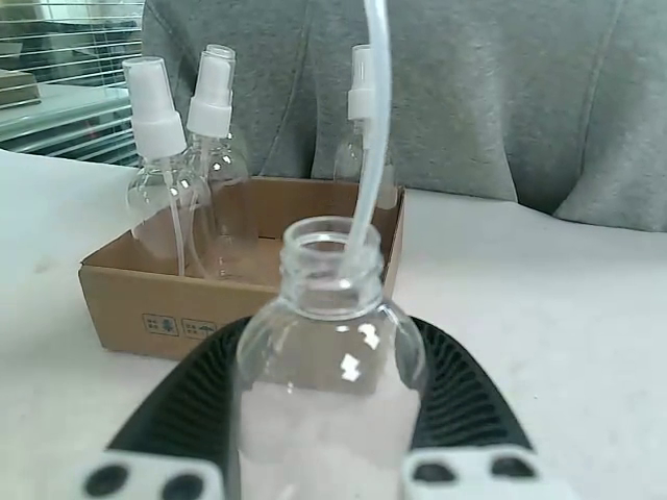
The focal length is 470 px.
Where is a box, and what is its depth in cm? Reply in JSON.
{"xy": [147, 313], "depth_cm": 25.6}
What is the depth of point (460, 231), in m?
0.433
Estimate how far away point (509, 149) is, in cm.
46.1
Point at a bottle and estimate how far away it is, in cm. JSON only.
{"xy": [329, 377], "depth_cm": 10.8}
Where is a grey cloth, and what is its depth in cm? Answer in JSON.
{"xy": [532, 101], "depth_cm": 42.1}
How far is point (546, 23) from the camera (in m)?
0.373
